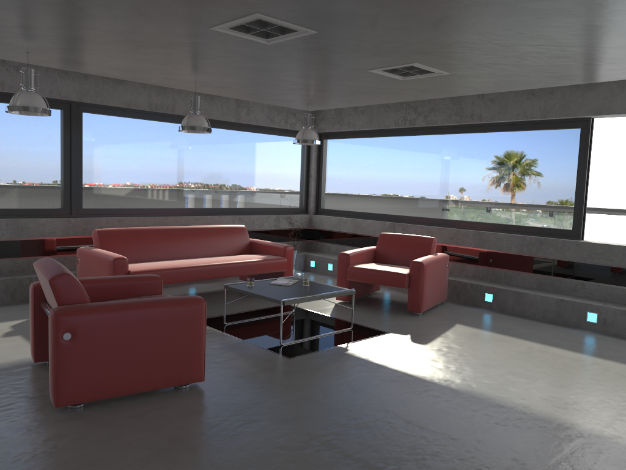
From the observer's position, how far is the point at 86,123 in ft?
23.5

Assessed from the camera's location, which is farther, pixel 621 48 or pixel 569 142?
pixel 569 142

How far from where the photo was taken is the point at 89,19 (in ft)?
12.8

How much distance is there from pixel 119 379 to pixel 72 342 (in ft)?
1.36

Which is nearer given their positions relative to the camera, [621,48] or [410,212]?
[621,48]

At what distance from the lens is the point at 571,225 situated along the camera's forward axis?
682 cm

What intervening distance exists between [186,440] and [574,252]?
5327 mm

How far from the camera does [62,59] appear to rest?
17.4 ft

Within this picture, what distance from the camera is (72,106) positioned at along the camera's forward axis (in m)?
6.95

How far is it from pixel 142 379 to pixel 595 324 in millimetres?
4971

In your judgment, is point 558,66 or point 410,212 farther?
point 410,212

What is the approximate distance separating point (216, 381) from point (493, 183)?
5.07m

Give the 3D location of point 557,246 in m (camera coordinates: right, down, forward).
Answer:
(3.05, 0.15, 6.77)

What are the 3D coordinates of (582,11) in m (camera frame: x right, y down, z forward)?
(1.65, -1.36, 3.32)

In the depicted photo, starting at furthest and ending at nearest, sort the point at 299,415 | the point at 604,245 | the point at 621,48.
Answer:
the point at 604,245
the point at 621,48
the point at 299,415

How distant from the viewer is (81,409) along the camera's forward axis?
355 centimetres

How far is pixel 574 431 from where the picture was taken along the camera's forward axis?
351 cm

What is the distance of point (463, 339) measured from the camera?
5.58 m

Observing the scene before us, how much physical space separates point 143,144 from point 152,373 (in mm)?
4749

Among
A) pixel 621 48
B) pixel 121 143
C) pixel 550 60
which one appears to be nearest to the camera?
pixel 621 48

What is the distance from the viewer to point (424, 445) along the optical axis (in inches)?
128

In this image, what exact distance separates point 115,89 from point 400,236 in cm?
431

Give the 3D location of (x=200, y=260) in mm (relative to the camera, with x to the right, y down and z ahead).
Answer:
(-1407, 318, 6802)
